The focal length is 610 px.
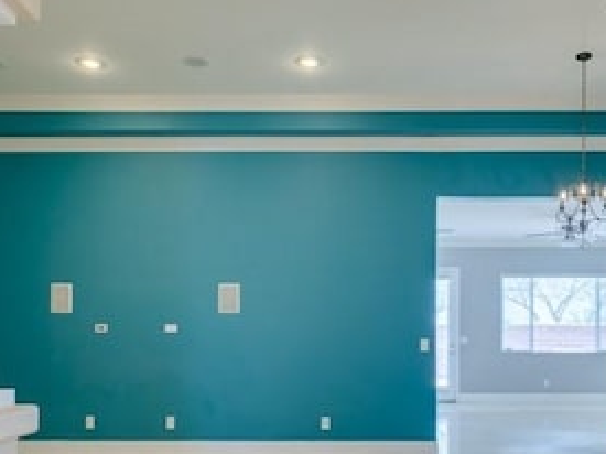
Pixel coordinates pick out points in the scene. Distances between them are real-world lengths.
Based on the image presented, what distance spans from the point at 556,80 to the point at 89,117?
4162 millimetres

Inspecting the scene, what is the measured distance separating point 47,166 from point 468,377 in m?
7.61

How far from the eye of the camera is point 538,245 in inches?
422

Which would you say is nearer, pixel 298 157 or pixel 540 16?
pixel 540 16

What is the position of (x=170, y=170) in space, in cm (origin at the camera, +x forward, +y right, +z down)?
(622, -126, -49)

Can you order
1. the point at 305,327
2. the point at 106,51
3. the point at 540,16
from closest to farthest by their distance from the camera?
the point at 540,16, the point at 106,51, the point at 305,327

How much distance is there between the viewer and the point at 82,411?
5.93 meters

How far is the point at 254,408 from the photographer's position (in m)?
5.81

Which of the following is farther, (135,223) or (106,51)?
(135,223)

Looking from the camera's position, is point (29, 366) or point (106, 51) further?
point (29, 366)

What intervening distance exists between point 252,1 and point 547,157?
3355 mm

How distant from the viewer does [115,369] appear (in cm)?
597

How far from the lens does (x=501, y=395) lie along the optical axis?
1038 centimetres

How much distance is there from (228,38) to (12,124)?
2572mm

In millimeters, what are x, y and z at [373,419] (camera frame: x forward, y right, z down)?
(5708, 695, 1894)

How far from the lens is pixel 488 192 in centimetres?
600

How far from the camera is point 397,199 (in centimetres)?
605

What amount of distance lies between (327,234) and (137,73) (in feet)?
7.06

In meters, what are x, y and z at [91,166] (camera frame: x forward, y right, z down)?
(6.29, -2.03, -0.53)

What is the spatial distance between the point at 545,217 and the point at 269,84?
4966mm

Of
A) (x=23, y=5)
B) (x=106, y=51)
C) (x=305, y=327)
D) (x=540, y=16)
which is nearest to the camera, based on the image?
(x=23, y=5)

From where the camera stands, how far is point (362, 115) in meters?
5.81

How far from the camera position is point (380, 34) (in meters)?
4.52
